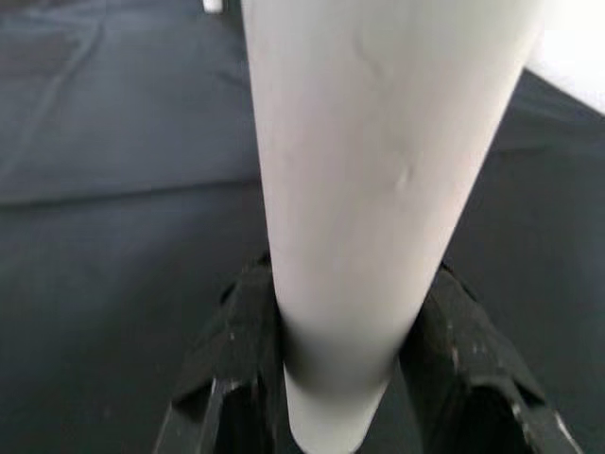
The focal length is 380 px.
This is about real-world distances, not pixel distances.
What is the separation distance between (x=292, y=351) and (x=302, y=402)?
0.022 metres

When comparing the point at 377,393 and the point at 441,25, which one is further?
the point at 377,393

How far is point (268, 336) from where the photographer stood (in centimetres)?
6.6

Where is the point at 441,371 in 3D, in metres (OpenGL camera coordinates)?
(0.023, -0.025, -0.064)

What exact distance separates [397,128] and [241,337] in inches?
1.57

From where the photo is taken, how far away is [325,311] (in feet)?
0.212

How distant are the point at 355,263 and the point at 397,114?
0.022 m

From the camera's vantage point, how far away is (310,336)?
0.069 meters

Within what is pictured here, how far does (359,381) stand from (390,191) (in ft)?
0.145

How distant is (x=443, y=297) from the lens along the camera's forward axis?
0.069m

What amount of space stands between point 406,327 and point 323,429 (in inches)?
1.72

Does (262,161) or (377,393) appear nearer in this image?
(262,161)

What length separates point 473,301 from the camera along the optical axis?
0.070 meters

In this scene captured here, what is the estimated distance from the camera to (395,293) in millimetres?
62

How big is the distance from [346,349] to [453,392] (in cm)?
1.9

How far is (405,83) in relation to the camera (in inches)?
1.96

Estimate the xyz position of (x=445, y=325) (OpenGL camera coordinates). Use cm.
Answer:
(2.4, -1.7, -6.5)

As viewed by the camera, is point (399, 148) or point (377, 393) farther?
point (377, 393)

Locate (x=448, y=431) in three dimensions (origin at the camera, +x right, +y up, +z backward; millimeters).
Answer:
(24, -35, -64)

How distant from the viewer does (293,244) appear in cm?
6.0

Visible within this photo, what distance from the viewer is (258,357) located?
60 mm
